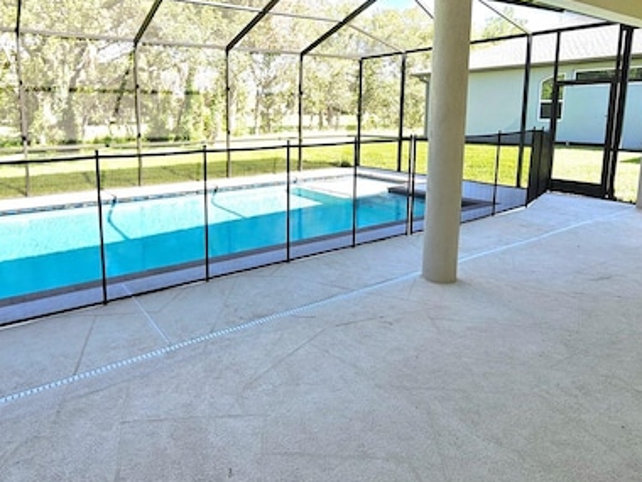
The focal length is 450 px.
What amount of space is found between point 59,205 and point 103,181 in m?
1.21

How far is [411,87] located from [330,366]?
970cm

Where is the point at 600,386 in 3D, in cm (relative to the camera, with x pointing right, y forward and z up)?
(141, 264, -72)

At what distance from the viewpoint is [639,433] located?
2294 millimetres

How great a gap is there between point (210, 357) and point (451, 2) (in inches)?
121

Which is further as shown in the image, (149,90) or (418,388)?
(149,90)

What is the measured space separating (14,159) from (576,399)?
7676 mm

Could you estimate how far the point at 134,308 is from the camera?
10.7ft

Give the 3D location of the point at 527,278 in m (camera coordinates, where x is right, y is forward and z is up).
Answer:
(1.73, 4.18, -0.28)

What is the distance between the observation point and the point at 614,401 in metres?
2.51

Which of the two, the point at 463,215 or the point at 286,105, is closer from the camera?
the point at 463,215

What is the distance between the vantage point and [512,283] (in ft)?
13.3

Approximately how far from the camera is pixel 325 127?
32.9 ft

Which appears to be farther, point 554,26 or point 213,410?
point 554,26

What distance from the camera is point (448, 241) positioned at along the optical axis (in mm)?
3938

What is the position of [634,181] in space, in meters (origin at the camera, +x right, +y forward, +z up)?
(5.49, 8.68, 1.14)

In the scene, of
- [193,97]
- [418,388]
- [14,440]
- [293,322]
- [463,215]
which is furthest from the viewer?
[193,97]

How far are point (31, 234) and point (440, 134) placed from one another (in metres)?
5.47

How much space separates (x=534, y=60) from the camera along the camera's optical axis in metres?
11.0

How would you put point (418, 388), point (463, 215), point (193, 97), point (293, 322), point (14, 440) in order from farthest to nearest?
1. point (193, 97)
2. point (463, 215)
3. point (293, 322)
4. point (418, 388)
5. point (14, 440)

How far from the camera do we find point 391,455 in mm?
2040

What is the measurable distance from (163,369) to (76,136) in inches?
246

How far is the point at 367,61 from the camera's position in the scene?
9.73 m
